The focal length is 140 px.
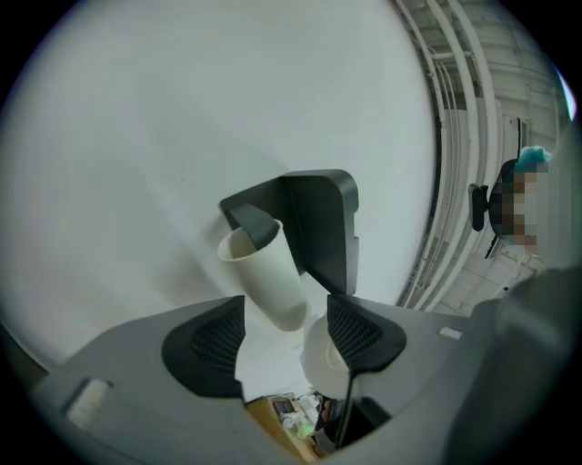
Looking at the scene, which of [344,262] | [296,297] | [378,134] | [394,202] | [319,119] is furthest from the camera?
[394,202]

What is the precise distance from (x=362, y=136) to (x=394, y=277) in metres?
1.014

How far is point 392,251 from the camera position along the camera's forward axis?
0.588 meters

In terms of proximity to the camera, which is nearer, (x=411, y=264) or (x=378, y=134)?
(x=378, y=134)

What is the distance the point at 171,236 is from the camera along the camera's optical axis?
0.134 m

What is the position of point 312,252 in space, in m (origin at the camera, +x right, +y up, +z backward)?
(0.033, -0.033, -0.214)

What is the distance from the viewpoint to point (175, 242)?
13.8 centimetres

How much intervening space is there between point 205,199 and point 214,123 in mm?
92

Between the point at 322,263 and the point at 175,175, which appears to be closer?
the point at 175,175

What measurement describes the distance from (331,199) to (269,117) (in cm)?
14.2

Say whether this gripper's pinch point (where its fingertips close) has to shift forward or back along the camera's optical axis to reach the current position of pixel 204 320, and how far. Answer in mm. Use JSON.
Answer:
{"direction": "back", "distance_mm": 59}

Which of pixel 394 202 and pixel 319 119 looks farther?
pixel 394 202

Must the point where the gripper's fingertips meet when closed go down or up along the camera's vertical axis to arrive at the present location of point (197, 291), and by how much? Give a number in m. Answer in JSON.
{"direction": "down", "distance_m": 0.036}

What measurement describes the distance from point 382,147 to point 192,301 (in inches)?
21.00

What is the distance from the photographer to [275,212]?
7.44 inches

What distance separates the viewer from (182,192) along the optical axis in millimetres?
129

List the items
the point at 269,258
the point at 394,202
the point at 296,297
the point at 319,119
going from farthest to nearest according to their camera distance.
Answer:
the point at 394,202 > the point at 319,119 > the point at 296,297 > the point at 269,258

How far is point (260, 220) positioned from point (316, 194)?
6.6 centimetres

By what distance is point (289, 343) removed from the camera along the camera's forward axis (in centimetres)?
35.0

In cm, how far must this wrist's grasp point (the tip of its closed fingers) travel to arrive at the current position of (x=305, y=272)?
15.5

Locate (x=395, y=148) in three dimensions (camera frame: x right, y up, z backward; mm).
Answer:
(333, 267, -338)

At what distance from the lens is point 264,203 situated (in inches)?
7.04

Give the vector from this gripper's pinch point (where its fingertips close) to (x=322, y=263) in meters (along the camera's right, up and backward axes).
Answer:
(0.039, 0.004, -0.092)

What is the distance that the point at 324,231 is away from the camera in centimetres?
15.6

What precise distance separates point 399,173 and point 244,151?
52.4 centimetres

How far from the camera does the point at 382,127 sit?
0.906 feet

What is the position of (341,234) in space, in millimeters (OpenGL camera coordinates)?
(49, -3, -130)
